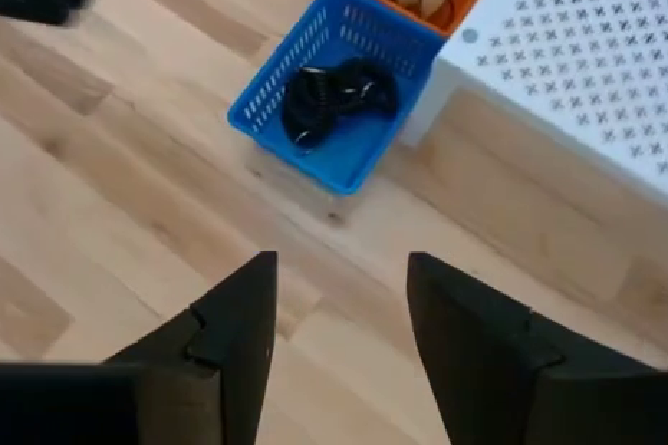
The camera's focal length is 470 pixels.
Vertically, in the gripper's view, how far is the blue basket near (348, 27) from the jaws' center line? 46 millimeters up
In which direction and by how much should the end effector translate sideways to align with the blue basket? 31 millimeters to the right
From this vantage point, how far off is the blue basket? approx. 412 millimeters
